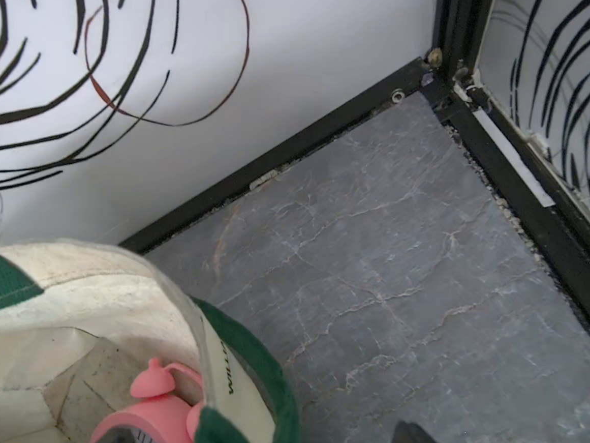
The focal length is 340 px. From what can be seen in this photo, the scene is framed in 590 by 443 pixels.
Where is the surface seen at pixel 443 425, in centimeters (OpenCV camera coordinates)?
(10.2, 13.3, 23.8)

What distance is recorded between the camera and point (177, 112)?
28.8cm

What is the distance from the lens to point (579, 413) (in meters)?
0.222

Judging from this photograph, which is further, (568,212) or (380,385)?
(568,212)

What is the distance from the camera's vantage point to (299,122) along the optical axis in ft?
1.155

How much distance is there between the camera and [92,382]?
1.072 ft

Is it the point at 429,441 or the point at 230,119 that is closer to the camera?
the point at 429,441

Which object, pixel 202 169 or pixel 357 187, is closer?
pixel 357 187

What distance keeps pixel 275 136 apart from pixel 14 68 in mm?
216

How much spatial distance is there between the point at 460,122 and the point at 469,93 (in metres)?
0.054

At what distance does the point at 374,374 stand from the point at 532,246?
0.142 m

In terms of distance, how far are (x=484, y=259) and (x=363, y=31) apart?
7.64 inches

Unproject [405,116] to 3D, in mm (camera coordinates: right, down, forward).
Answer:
(95, -85, 318)

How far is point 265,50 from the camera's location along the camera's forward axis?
10.88 inches

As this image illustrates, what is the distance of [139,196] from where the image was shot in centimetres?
35.0

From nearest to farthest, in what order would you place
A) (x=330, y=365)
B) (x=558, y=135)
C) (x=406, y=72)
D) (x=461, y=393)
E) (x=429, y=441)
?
(x=429, y=441) < (x=461, y=393) < (x=330, y=365) < (x=558, y=135) < (x=406, y=72)

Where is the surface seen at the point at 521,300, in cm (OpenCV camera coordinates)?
(15.6, 5.2, 24.9)

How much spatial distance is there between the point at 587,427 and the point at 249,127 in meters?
0.322

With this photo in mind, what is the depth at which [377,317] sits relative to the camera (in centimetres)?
27.2

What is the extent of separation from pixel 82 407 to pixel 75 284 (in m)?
0.258

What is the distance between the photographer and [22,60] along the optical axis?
21.1cm

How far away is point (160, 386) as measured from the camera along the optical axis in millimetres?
263

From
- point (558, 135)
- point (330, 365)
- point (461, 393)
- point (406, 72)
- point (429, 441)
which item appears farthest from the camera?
point (406, 72)
